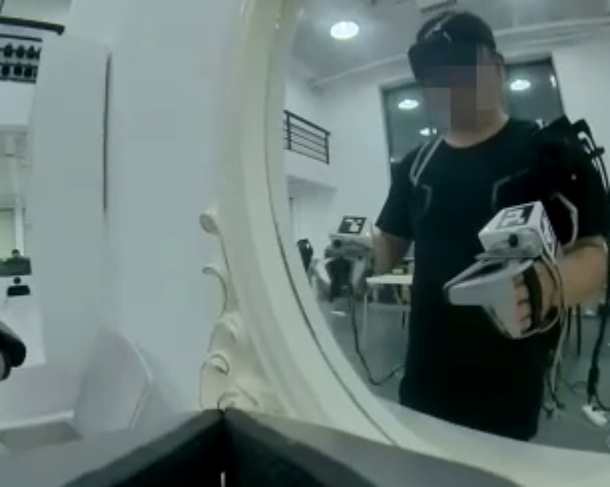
Estimate how far from the lens the spot at pixel (x=92, y=60) is. Give it in millimeters. No need to be exact.
833 millimetres

Distance between the spot at pixel (x=359, y=408) and the spot at pixel (x=10, y=140) please
Give it in millimeters. No need to be exact.
3937 millimetres

How far away does the spot at pixel (x=116, y=196) sit from the point where this was shot? Give it in millimeters. No need to be exact.
785 millimetres

What's the z-distance of the spot at pixel (x=224, y=238) from the camera? Give it in millimeters. No need to be exact.
312 millimetres

